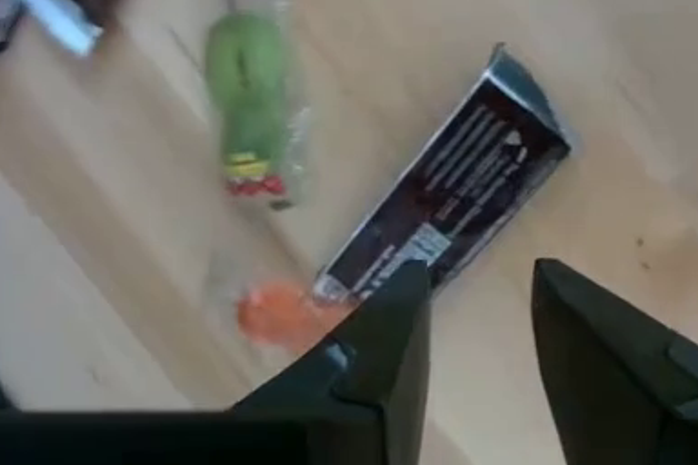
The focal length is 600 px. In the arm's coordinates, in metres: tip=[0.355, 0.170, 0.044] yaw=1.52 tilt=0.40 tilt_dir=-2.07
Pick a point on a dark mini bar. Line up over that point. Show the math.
Dark mini bar: pixel (446, 180)
Going straight down, the gripper lands at: (543, 229)
Offset right in the picture ≈ -0.023 m
Offset up in the picture ≈ 0.013 m
Picture right, in the arm's axes = (cos(yaw), sin(yaw)) = (cos(1.52), sin(1.52)) = (0.051, 0.999)
Picture up, in the arm's axes = (-sin(yaw), cos(yaw)) = (-0.999, 0.051)
Move = offset right · picture right + offset up · picture up = -0.023 · (0.051, 0.999) + 0.013 · (-0.999, 0.051) = (-0.014, -0.022) m
Target = tip + move = (0.355, 0.170) + (-0.014, -0.022) = (0.341, 0.148) m
Distance to move = √((-0.014)² + (-0.022)²) = 0.026 m
Lined up already (within 0.02 m)? 0.026 ≥ 0.02, so no
